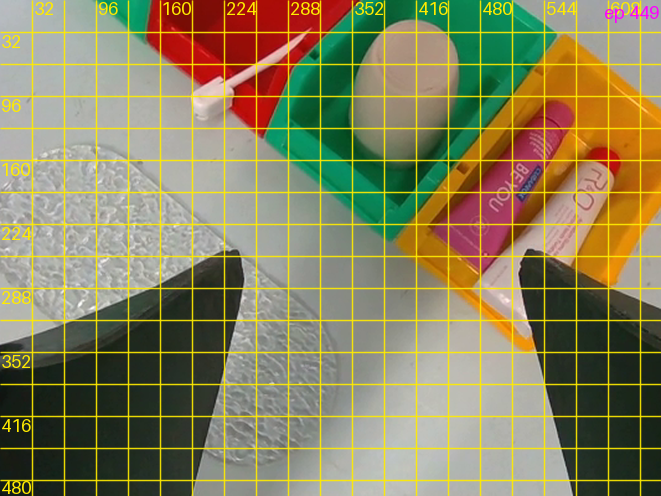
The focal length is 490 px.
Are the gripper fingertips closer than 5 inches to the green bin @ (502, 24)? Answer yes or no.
no
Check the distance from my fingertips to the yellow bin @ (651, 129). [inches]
10.5
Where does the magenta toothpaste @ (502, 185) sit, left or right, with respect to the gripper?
right
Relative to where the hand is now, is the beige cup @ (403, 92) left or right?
right
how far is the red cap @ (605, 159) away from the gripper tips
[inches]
10.9
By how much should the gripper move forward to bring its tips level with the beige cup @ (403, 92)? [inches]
5.9
